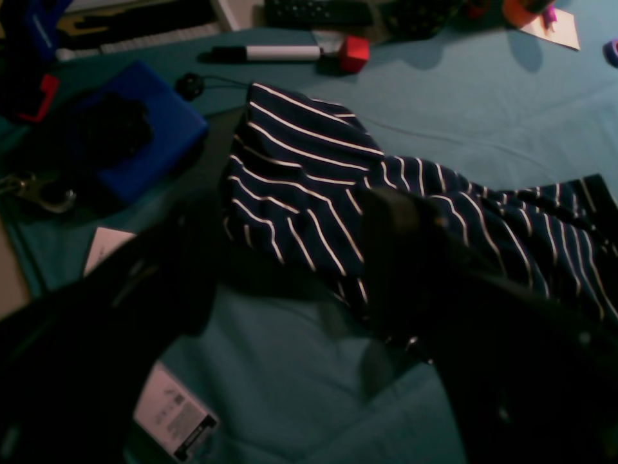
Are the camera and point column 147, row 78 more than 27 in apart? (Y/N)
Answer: N.
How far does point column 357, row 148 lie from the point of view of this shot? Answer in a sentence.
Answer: From where the picture was taken, point column 357, row 148 is about 16.3 in away.
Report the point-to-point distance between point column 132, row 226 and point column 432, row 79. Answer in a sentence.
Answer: Between point column 132, row 226 and point column 432, row 79, the distance is 17.3 in.
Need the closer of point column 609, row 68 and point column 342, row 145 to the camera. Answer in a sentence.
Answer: Between point column 609, row 68 and point column 342, row 145, the one closer to the camera is point column 342, row 145.
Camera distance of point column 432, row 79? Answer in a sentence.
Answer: From the viewpoint of this photo, point column 432, row 79 is 19.8 in away.
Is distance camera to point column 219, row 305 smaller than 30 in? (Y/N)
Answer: Y.
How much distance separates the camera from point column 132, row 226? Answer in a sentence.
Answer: The depth at point column 132, row 226 is 14.0 in.
